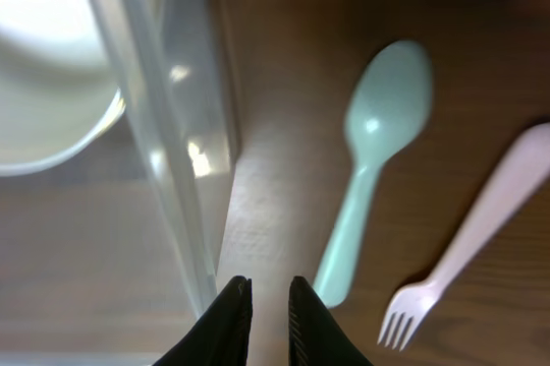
- How far to the side of the end effector does the mint green spoon lie? Tell me briefly.
- 5cm right, approximately.
- How far left or right, up or down, and forward or back must the fingertips move to reach the pale pink fork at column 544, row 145? Reply in plain English.
- To get to the pale pink fork: 12cm right, 2cm up and 7cm forward.
- How much farther forward along the tool axis is the mint green spoon than the fingertips? Tell me briefly.
- Estimated 7cm.
